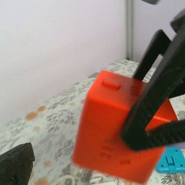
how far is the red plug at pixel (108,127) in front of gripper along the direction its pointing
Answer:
Around 0.013 meters
